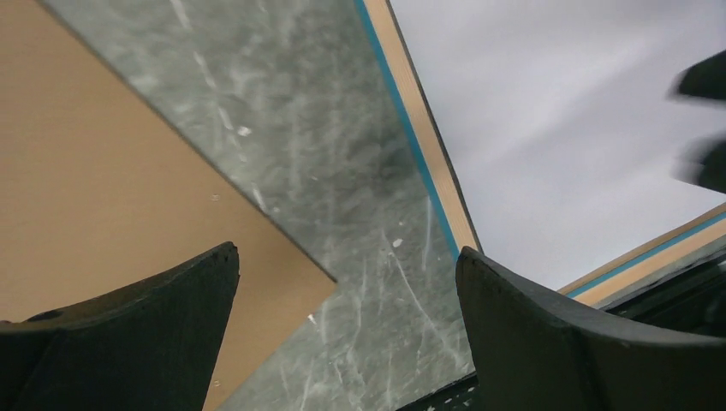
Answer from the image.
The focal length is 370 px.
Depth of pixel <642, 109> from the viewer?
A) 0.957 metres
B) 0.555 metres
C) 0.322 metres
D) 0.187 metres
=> C
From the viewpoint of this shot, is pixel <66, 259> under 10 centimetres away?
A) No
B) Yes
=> A
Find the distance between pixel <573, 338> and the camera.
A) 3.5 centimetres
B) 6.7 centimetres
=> B
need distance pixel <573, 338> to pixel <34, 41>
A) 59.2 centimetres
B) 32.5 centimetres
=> B
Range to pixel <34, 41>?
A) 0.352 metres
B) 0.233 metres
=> B
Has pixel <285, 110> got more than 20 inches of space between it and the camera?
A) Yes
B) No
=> B
